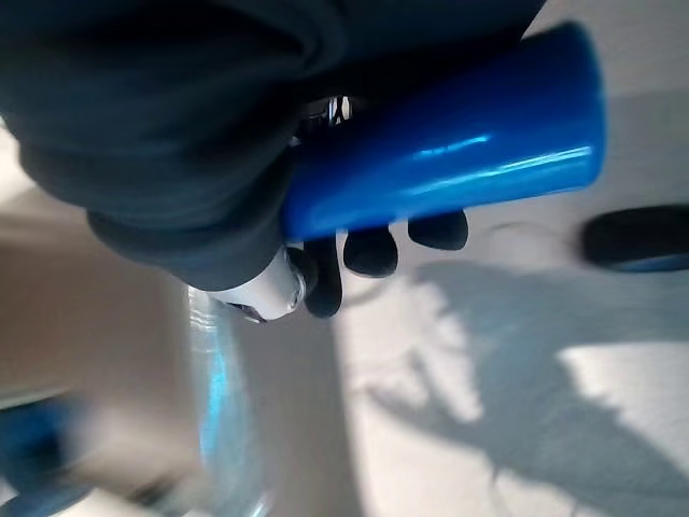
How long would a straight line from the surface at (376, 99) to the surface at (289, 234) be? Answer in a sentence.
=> Measured point to point, the surface at (376, 99) and the surface at (289, 234) are 0.042 meters apart.
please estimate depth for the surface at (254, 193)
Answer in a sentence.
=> Looking through the camera, the surface at (254, 193) is about 0.070 meters away.
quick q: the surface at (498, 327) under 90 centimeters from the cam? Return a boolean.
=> True
